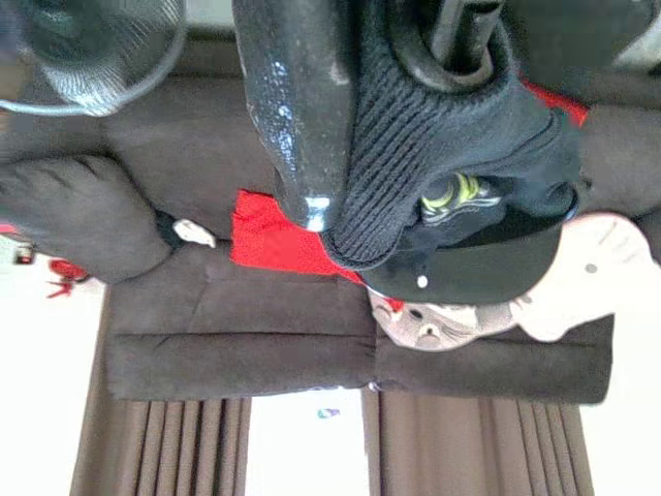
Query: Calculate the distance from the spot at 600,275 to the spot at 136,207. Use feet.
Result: roughly 3.9 feet
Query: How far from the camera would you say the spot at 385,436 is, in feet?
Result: roughly 4.8 feet
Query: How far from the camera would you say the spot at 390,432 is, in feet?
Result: roughly 4.8 feet
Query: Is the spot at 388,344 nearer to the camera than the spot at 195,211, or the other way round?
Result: the spot at 195,211
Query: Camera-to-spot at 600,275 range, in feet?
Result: roughly 3.4 feet
